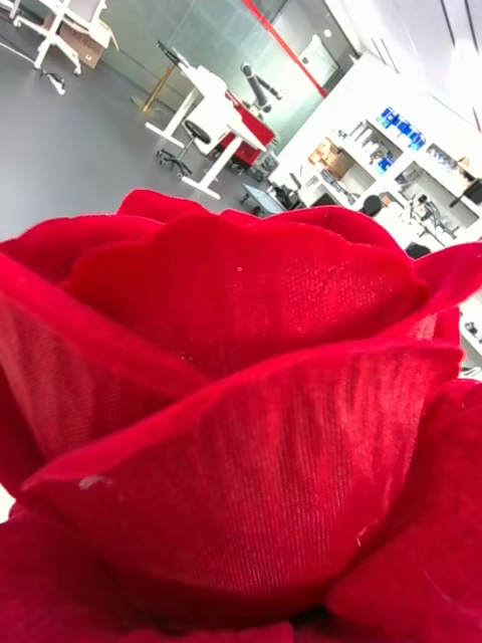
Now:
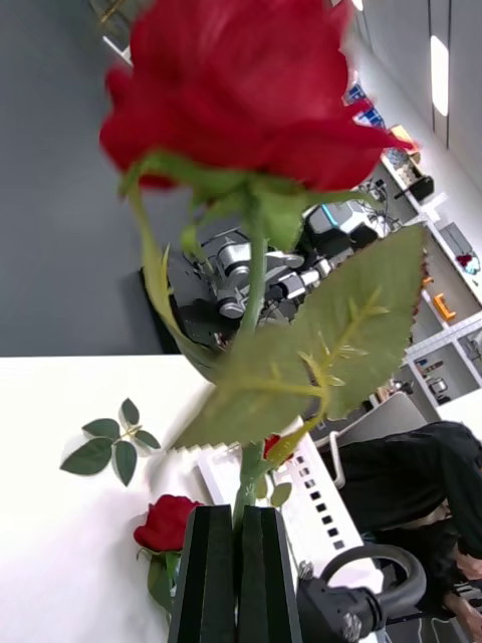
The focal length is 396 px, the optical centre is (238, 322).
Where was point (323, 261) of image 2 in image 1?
hidden
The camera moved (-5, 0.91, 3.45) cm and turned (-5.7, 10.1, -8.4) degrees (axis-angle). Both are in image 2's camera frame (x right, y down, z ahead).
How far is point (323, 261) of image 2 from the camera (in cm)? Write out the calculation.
Same point in image 1: hidden, so can't triangulate
Depth: about 201.3 cm
